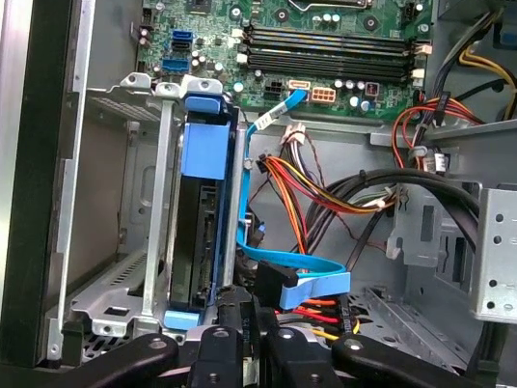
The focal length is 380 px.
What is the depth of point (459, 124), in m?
0.28
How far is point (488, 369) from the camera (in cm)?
17.2
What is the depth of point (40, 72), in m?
0.18
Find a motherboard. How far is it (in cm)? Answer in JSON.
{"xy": [272, 11], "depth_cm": 33.3}
